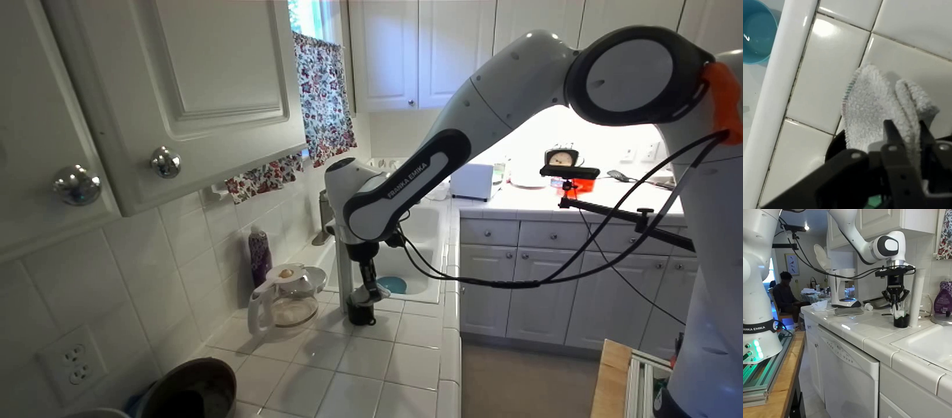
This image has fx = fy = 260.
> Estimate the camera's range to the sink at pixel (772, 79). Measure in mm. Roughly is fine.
Roughly 274 mm.
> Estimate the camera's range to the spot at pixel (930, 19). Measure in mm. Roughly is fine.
Roughly 243 mm.
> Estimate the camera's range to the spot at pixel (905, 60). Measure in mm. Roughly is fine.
Roughly 253 mm.
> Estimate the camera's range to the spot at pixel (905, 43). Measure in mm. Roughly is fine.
Roughly 250 mm.
